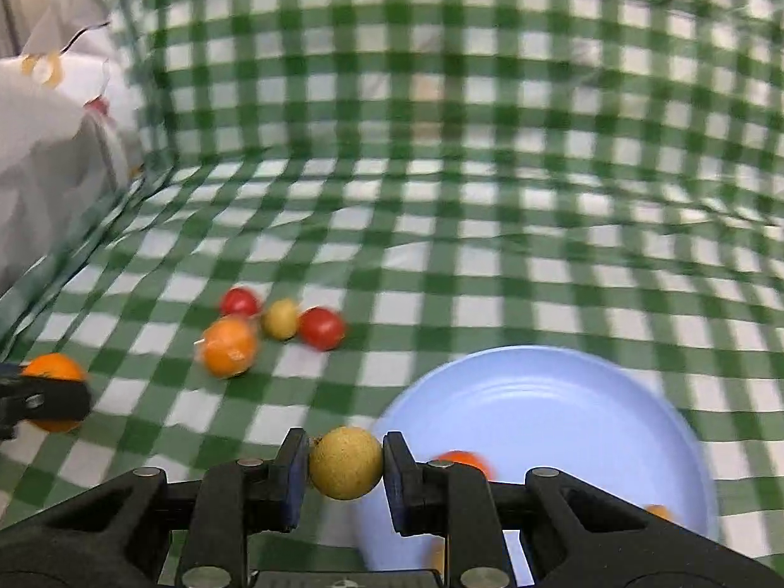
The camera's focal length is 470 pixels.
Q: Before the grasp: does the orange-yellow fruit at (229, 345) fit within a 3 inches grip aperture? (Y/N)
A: Y.
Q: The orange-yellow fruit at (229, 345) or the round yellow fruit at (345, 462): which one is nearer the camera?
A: Going with the round yellow fruit.
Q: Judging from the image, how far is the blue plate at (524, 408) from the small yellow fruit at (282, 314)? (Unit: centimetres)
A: Around 18.2 centimetres.
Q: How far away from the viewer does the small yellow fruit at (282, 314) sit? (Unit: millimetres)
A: Around 346 millimetres.
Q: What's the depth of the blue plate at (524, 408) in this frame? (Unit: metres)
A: Its depth is about 0.277 metres.
